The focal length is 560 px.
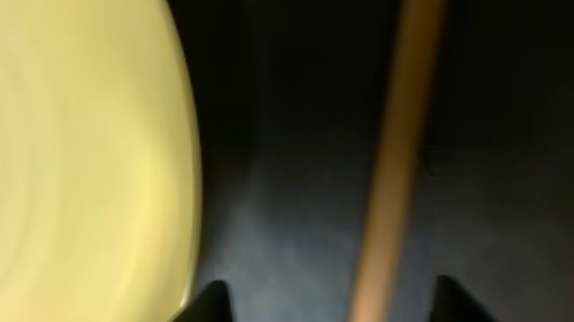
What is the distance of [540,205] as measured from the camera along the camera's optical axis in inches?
4.76

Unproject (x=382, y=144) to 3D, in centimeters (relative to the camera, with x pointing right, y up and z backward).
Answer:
(2.1, 0.4, -12.1)

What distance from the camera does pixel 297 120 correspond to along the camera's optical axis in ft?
0.40

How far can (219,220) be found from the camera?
12.8 cm

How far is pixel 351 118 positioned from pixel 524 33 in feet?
0.13

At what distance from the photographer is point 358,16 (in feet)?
0.38

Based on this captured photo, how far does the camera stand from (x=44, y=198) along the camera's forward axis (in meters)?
0.13

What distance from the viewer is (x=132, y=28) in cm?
11.6

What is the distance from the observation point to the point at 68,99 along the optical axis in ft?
0.40

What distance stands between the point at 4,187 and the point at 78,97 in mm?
28

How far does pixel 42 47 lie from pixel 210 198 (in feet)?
0.16

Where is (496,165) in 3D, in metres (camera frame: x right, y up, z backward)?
(0.046, -0.001, -0.120)

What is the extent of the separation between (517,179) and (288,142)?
50 mm

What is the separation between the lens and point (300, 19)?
11.7 centimetres

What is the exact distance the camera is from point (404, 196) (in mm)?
122

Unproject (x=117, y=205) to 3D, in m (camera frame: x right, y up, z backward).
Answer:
(-0.036, -0.009, -0.125)

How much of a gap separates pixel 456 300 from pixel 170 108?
6.9 centimetres
